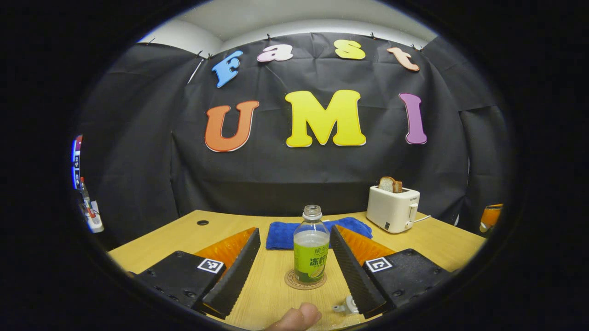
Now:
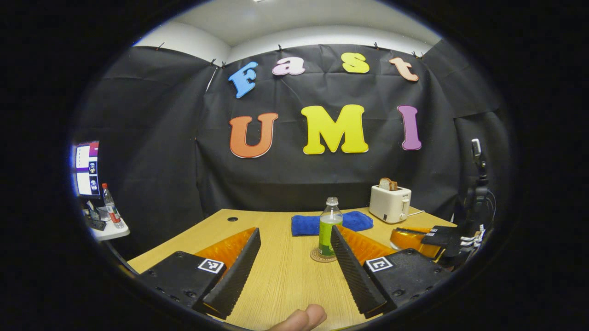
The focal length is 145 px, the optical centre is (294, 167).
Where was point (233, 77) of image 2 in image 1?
[216, 67]
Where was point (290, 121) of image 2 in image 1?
[272, 109]
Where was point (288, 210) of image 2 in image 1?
[268, 214]
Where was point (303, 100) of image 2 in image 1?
[288, 86]
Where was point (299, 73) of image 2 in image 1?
[286, 59]
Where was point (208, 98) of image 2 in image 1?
[189, 89]
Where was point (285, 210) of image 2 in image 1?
[265, 214]
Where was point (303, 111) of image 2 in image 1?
[287, 97]
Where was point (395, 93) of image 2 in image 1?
[396, 81]
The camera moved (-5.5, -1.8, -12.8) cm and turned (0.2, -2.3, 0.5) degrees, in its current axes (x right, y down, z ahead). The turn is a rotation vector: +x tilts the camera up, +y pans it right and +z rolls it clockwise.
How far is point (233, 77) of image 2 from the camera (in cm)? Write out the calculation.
Match in image 1: (216, 67)
Lens distortion: too large to triangulate
Depth by eye ≈ 82.6 cm
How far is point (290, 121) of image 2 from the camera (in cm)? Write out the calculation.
Match in image 1: (272, 109)
Lens distortion: too large to triangulate
Depth by eye ≈ 73.2 cm
